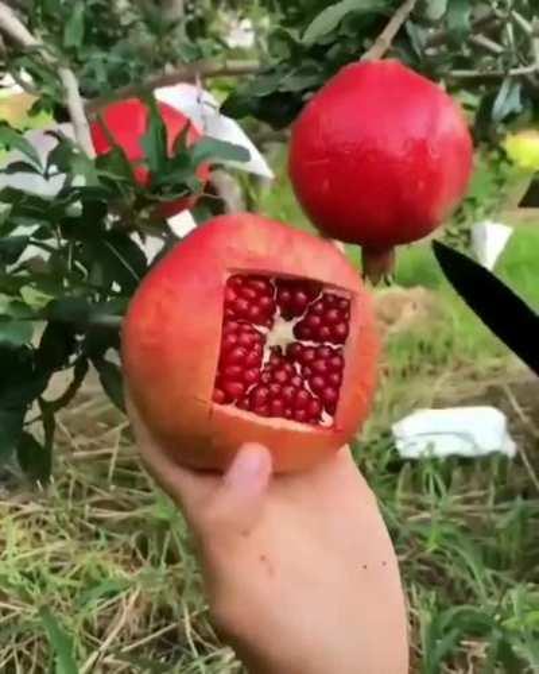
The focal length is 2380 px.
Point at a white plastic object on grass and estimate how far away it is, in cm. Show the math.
Position in the image: (453, 433)
Endpoints: (394, 434), (508, 432)
Size in pixels = √((508 - 394)² + (434 - 432)²) = 114 px
Real size ≈ 15.0 cm
Depth = focal length × real size / size in pixels = 2380 × 15.0 / 114 = 313.2 cm
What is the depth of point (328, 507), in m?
1.65
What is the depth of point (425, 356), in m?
3.54
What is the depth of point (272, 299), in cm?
156.4
